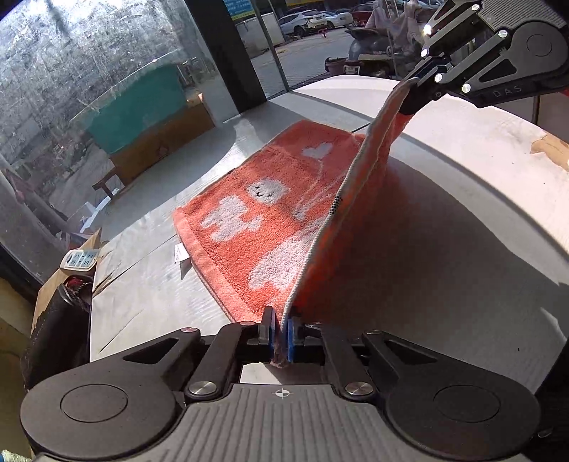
Query: What depth does the camera see the surface at (216, 380) at?
a: 6.3 centimeters
b: 16.8 centimeters
c: 10.3 centimeters
Result: a
Query: Work out which of the surface at (232, 354) and the surface at (241, 237) is closer to the camera.
a: the surface at (232, 354)
b: the surface at (241, 237)
Result: a
Query: what is distance of the surface at (404, 353) to the camera
a: 7.9 centimeters
b: 4.0 centimeters
c: 15.6 centimeters
Result: a
Query: i need the depth for the surface at (114, 120)
a: 48.0 centimeters
b: 24.2 centimeters
c: 94.9 centimeters
d: 187.8 centimeters
Result: a
Query: I want to know how far the surface at (404, 353) is from the surface at (114, 120).
a: 67.8 centimeters
b: 128.7 centimeters
Result: a
Query: Which is nearer to us in this shot, the surface at (338, 80) or the surface at (270, 332)?
a: the surface at (338, 80)
b: the surface at (270, 332)
Result: b
Query: How much is the distance from the surface at (338, 80) to the surface at (270, 332)?
a: 119.1 centimeters
b: 64.0 centimeters
Result: b
